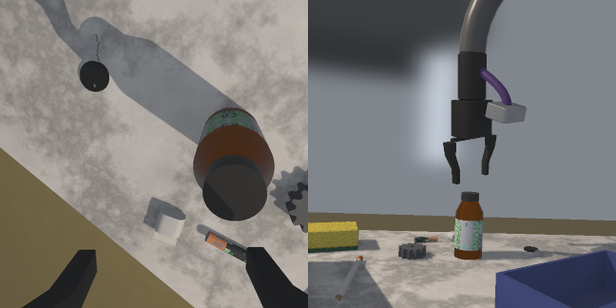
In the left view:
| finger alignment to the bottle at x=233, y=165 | 2.9 cm to the right, 4.1 cm up |
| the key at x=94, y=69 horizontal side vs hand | Left |
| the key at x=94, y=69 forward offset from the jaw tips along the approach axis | 12.5 cm |
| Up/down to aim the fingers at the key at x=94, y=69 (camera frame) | Up |
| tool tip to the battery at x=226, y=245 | 14.4 cm |
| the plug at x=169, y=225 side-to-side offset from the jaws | 0.1 cm to the left |
